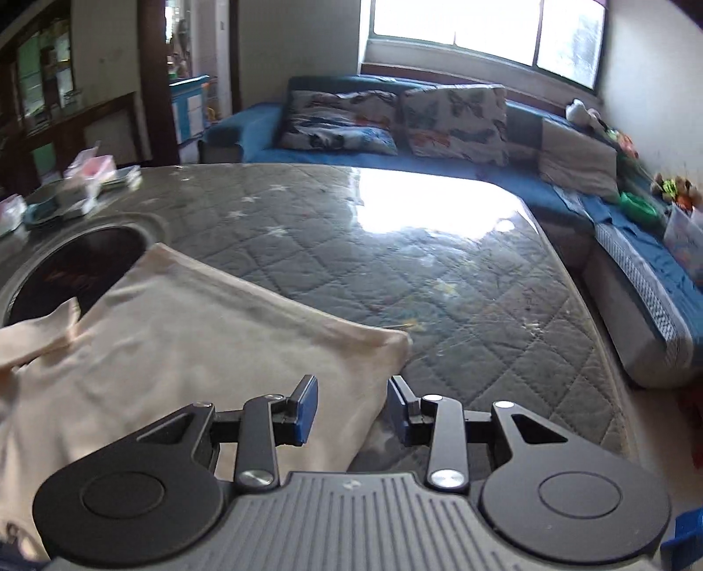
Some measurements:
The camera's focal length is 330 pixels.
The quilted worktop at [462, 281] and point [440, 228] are 4 inches apart.
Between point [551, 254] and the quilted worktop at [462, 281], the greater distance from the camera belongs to point [551, 254].
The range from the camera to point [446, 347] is 10 inches.
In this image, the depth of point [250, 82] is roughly 66 inches.
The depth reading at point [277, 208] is 15 inches.
